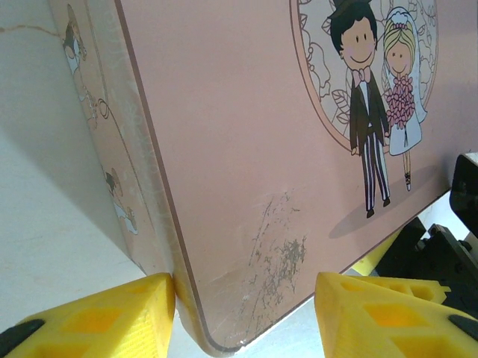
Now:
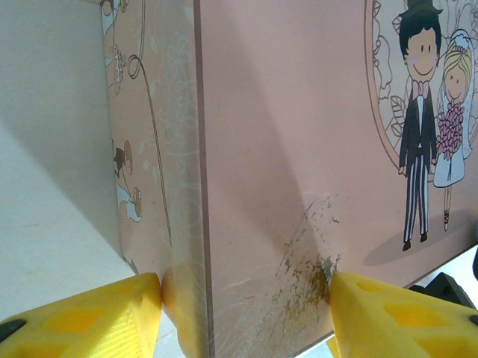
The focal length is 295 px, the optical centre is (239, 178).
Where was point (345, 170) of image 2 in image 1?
[297, 166]
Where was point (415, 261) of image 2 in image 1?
[381, 224]
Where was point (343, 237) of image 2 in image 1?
[306, 221]
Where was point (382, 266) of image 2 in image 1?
[348, 235]
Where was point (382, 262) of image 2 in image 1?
[348, 232]
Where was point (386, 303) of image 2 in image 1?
on the gripper
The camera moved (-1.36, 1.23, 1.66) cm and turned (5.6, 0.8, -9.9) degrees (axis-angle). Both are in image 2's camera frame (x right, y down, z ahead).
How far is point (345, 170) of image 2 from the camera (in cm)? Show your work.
In image 1: (297, 166)
Lens distortion: small
With the camera's turn undone = (297, 166) rotated by (-5.6, -0.8, 9.9) degrees = (292, 205)
Shift in x = 292 - 345 = -53 px
Pixels from centre = 292 - 239 = 53 px
Depth = (focal length * move right - pixels from centre * move ahead) / shift = (295 * (-1.36) - 53 * 1.66) / (-53) = (-401.2 - 87.98) / (-53) = -489.18 / (-53) = 9.2 cm
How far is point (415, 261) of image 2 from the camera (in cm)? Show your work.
In image 1: (381, 224)
Lens distortion: small
With the camera's turn undone = (381, 224) rotated by (-5.6, -0.8, 9.9) degrees = (367, 278)
Shift in x = 367 - 415 = -48 px
Pixels from centre = 367 - 239 = 128 px
Depth = (focal length * move right - pixels from centre * move ahead) / shift = (295 * (-1.36) - 128 * 1.66) / (-48) = (-401.2 - 212.48) / (-48) = -613.68 / (-48) = 12.8 cm
